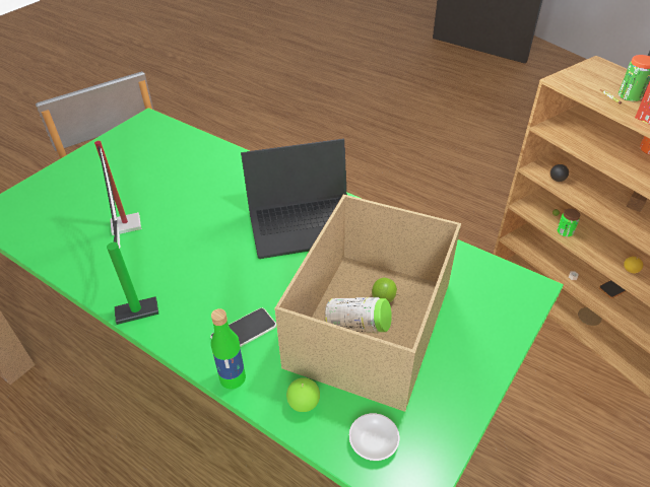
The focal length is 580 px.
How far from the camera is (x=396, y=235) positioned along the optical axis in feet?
4.826

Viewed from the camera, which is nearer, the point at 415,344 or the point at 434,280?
the point at 415,344

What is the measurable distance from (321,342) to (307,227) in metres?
0.532

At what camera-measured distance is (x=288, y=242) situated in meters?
1.630

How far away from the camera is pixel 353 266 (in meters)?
1.574

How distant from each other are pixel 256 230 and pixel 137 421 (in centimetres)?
96.9

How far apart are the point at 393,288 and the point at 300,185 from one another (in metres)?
0.474

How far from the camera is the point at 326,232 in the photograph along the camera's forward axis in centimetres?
137.7

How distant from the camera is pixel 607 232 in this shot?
2.259m

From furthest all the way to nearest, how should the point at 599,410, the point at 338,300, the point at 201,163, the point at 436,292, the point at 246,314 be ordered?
the point at 599,410, the point at 201,163, the point at 246,314, the point at 338,300, the point at 436,292

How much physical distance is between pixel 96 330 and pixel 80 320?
0.102 meters

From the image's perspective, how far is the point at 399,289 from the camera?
151.1cm

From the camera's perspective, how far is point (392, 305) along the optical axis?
147.2 cm

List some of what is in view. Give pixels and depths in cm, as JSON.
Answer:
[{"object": "jar", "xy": [360, 314], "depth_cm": 124.9}, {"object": "bowl", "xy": [374, 436], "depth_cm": 121.5}, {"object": "bottle", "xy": [226, 352], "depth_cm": 121.1}, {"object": "phone", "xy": [252, 326], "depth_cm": 142.5}]

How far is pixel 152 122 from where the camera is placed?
2.116 metres

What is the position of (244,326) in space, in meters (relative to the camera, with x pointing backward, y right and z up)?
(-1.425, -0.200, -0.205)

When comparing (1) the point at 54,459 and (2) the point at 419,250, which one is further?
(1) the point at 54,459

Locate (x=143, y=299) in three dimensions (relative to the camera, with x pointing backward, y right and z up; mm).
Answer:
(-1482, -467, -145)
